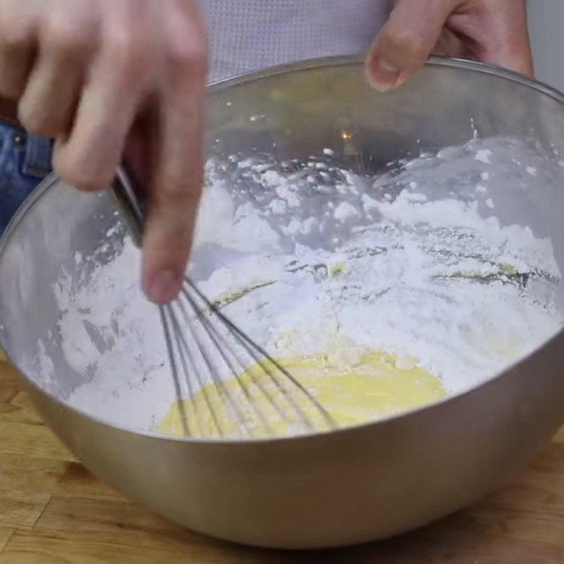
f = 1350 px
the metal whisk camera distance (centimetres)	70.8
